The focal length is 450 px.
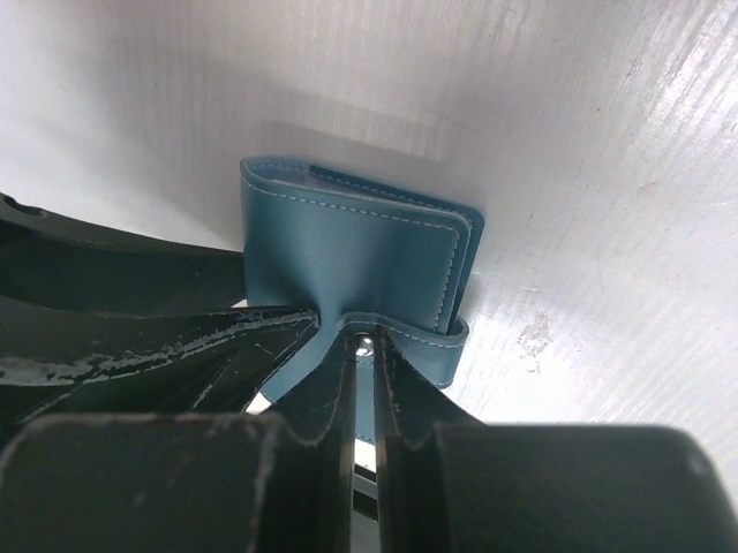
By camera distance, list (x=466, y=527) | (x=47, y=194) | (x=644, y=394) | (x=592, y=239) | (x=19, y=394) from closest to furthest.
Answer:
(x=466, y=527)
(x=19, y=394)
(x=592, y=239)
(x=644, y=394)
(x=47, y=194)

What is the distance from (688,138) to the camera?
0.113 metres

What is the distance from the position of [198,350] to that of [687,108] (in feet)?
0.457

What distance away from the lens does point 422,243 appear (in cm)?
13.9

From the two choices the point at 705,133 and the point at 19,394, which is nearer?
the point at 19,394

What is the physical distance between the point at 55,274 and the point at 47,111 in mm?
89

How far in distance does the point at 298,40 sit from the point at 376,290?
0.081m

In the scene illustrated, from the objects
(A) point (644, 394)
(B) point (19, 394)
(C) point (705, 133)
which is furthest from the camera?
(A) point (644, 394)

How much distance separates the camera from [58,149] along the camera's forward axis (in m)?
0.179

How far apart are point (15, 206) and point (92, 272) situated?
2.5 cm

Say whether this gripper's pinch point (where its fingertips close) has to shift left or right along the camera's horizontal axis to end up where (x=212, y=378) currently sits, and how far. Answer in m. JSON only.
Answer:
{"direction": "left", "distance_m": 0.045}

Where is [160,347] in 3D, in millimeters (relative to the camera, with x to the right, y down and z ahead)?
(-48, 16, 104)

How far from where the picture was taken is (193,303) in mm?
162

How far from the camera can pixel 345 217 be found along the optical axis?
5.52 inches

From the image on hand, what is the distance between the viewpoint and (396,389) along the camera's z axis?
0.293ft

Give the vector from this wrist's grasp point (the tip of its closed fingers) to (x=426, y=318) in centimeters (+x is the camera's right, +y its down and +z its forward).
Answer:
(2.1, -0.4, 0.4)

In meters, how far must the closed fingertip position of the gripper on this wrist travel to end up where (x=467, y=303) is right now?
0.038

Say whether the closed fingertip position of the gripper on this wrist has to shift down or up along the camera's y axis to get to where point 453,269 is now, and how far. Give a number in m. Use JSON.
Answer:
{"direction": "up", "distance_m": 0.021}

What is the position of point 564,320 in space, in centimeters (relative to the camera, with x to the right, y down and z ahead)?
(6.6, 1.4, 15.0)

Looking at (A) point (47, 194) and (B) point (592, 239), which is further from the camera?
(A) point (47, 194)

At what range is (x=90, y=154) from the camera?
0.175 m

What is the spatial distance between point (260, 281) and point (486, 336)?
8.5 centimetres

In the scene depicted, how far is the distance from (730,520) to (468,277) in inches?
4.74

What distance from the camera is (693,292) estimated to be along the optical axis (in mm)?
132

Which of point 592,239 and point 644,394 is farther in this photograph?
point 644,394

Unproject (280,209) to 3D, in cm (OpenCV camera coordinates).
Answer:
(-2.8, -2.3, 14.5)

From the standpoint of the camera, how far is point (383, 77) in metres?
0.128
